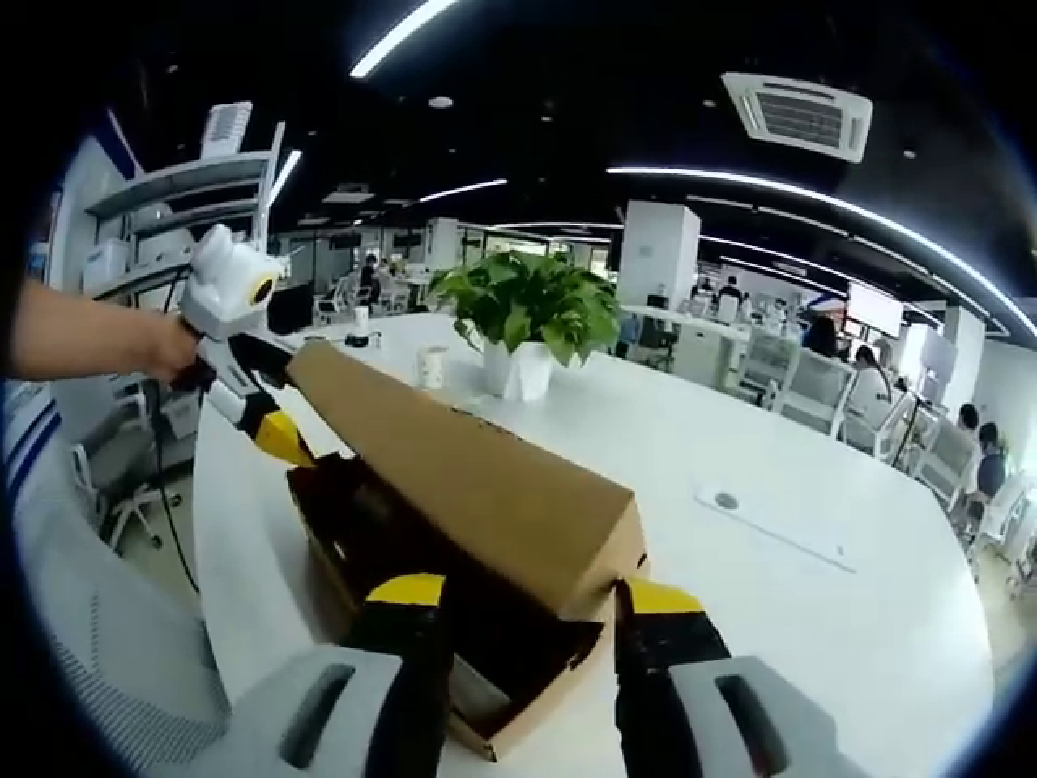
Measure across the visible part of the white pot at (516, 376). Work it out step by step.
Physical size ≈ 13.5 cm
Opposite edges: (485, 371), (550, 371)
Size in the image = 550 − 485 = 65 px
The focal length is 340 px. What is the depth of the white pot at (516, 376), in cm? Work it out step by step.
Distance from the camera = focal length × physical size / size in the image = 340 × 13.5 / 65 = 70.6 cm
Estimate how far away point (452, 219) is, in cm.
577.6
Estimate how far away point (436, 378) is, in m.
0.724
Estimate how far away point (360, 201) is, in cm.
466.0
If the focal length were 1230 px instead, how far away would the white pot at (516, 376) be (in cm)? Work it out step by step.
Distance from the camera = focal length × physical size / size in the image = 1230 × 13.5 / 65 = 255.5 cm
